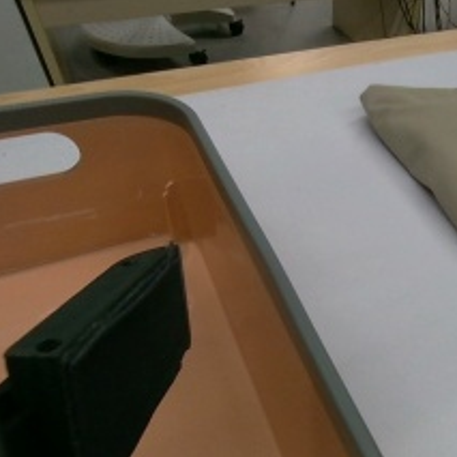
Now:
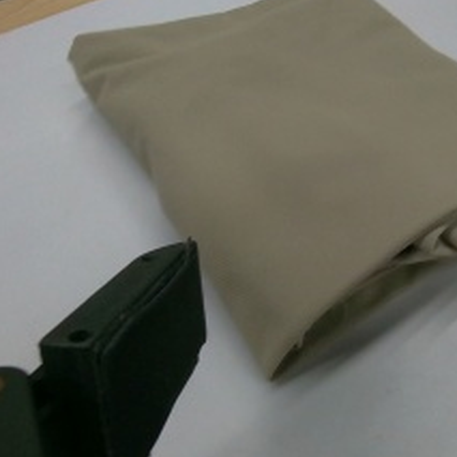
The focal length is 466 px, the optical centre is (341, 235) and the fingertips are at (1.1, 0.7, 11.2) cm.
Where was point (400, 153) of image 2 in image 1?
out of view
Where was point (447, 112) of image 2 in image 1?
out of view
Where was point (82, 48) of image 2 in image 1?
[373, 91]
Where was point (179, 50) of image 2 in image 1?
[432, 103]
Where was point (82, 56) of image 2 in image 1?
[373, 96]
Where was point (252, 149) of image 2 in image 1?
out of view
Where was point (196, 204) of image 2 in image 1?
out of view
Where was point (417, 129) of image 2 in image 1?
out of view
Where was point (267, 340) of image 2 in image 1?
out of view
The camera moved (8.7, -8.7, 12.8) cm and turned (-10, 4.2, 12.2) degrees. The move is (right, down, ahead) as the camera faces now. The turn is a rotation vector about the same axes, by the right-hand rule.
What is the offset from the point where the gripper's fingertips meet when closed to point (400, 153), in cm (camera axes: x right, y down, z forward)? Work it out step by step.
Same point in image 1: out of view, so can't triangulate
Estimated depth: about 16.4 cm
Right of the camera = (x - centre x) * depth / focal length = (400 - 341) * 16.4 / 466 = 2.1 cm
Down from the camera = (y - centre y) * depth / focal length = (153 - 235) * 16.4 / 466 = -2.9 cm
From the fingertips = (right, down, depth) - fingertips = (2.1, -2.9, 16.4) - (1.1, 0.7, 11.2) = (1.0, -3.6, 5.2) cm
Between the fingers? no
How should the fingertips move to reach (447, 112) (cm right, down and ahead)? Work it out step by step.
Same point in image 1: out of view, so can't triangulate
Estimated depth: about 18.4 cm
Right of the camera = (x - centre x) * depth / focal length = (447 - 341) * 18.4 / 466 = 4.2 cm
Down from the camera = (y - centre y) * depth / focal length = (112 - 235) * 18.4 / 466 = -4.9 cm
From the fingertips = (right, down, depth) - fingertips = (4.2, -4.9, 18.4) - (1.1, 0.7, 11.2) = (3.1, -5.6, 7.2) cm
Between the fingers? no
